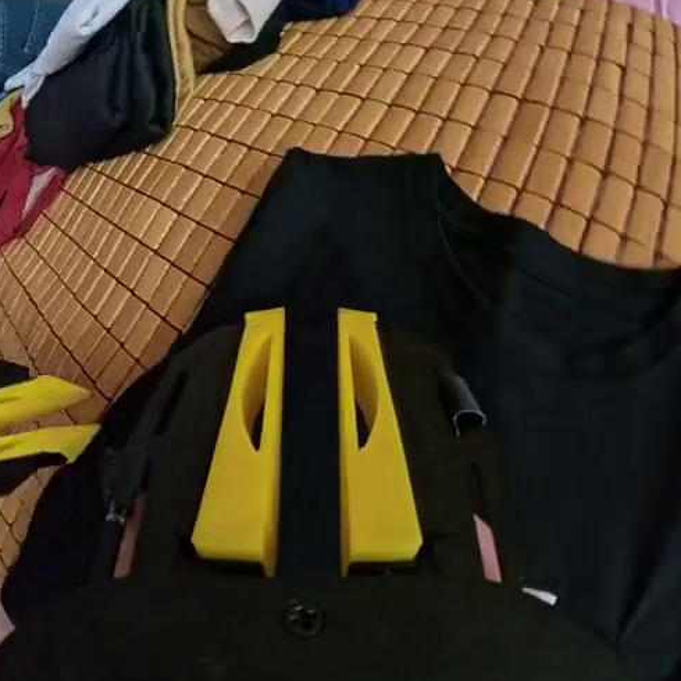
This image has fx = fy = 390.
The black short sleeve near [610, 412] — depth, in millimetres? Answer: 182 millimetres
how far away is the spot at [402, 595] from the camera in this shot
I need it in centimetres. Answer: 5.0 centimetres
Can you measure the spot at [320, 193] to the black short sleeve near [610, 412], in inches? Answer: 8.9 inches
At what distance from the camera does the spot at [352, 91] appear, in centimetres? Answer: 28.5 centimetres
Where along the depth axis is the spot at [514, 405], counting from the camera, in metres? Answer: 0.196 metres
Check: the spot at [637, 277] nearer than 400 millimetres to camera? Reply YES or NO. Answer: YES
